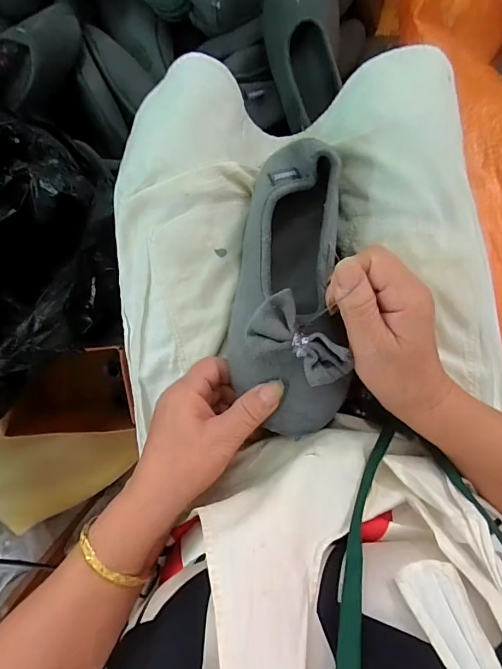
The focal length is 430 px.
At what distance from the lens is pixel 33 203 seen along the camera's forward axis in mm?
507

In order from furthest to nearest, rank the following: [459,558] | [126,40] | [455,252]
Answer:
[126,40] → [455,252] → [459,558]

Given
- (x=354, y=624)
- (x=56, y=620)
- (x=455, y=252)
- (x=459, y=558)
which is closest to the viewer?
(x=354, y=624)

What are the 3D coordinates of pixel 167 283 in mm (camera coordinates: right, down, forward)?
(-72, -43, 367)

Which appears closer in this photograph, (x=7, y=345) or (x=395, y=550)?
(x=395, y=550)

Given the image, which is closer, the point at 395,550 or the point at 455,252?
the point at 395,550

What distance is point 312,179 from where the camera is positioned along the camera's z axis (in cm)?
34.3

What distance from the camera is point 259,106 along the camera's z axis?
0.585 m

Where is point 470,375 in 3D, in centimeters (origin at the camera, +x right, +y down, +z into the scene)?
(18.6, 3.5, 36.1)

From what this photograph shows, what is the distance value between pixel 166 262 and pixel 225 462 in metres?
0.173

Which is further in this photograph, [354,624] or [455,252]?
[455,252]

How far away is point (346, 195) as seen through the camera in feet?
1.228

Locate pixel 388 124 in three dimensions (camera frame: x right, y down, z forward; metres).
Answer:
(0.112, -0.170, 0.346)

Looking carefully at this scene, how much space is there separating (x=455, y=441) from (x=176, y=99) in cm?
34.1

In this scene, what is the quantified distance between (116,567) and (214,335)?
18.5 cm

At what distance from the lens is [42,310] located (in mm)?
463

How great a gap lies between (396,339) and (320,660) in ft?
0.571

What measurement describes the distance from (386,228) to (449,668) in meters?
0.287

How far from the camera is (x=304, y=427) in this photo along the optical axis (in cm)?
31.1

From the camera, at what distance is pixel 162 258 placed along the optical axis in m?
0.364

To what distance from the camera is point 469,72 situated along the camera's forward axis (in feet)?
1.694

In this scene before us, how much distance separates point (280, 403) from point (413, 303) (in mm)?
114

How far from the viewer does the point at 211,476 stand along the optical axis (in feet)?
0.949
